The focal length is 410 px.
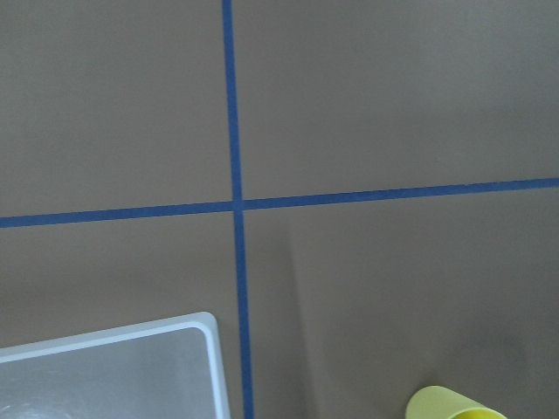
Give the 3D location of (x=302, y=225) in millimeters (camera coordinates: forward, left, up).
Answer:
(399, -22, -14)

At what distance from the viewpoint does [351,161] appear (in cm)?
40.6

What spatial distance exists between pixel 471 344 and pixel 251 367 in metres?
0.216

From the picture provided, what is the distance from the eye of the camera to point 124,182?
0.394m

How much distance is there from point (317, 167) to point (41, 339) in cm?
30.9

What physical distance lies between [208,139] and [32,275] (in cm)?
21.1

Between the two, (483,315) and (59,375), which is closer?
(59,375)

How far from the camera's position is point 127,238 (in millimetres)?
390

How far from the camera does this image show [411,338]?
396 mm

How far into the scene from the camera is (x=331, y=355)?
391mm

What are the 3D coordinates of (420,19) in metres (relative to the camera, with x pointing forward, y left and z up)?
(0.419, -0.145, 0.199)

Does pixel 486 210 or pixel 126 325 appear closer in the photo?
pixel 126 325

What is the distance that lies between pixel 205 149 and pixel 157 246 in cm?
10.5

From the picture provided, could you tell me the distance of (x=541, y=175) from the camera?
0.414 metres

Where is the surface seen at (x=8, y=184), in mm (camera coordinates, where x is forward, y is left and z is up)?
(389, 261, 26)

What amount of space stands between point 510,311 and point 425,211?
0.129 meters

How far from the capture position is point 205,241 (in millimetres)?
394

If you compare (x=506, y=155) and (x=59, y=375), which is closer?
(x=59, y=375)

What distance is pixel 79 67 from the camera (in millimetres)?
400

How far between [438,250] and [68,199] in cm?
36.5

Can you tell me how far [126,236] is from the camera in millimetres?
390
